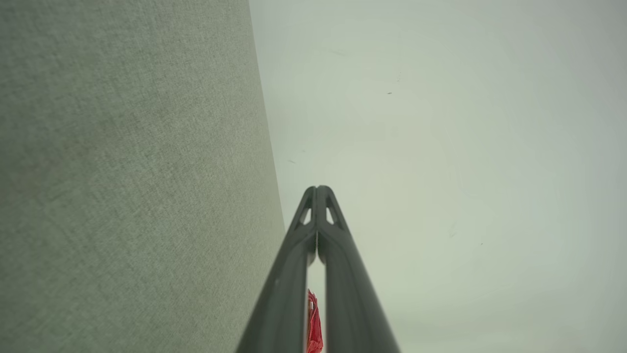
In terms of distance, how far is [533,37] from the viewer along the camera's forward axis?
35.1cm

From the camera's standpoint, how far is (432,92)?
0.414 meters

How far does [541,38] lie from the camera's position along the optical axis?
35.5 centimetres

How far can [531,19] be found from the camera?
0.348 m

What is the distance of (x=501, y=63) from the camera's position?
365 mm
